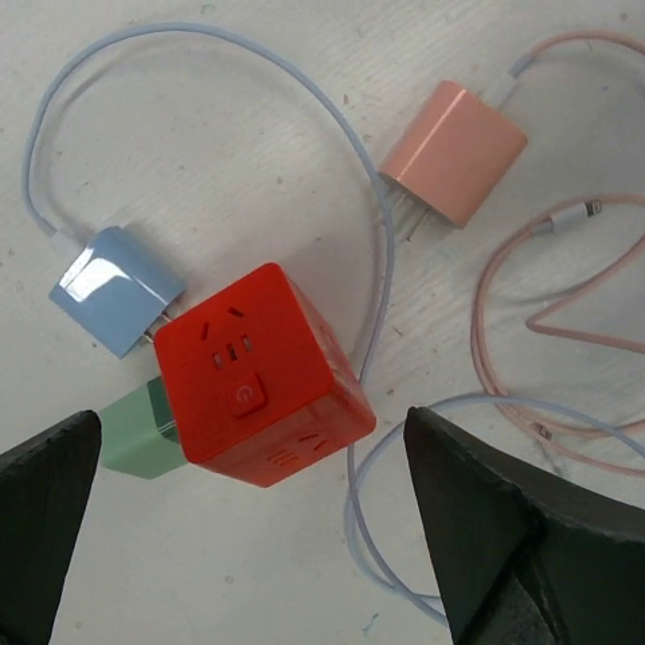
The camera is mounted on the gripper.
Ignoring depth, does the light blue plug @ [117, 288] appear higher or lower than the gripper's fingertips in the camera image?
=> The light blue plug @ [117, 288] is higher in the camera image.
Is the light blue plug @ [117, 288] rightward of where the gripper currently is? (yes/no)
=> No
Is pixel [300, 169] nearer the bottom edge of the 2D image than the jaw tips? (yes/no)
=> No.
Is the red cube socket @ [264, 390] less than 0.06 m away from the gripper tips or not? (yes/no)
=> Yes
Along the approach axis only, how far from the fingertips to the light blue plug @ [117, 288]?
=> The forward offset of the light blue plug @ [117, 288] from the gripper's fingertips along the gripper's pointing direction is 7.8 cm.
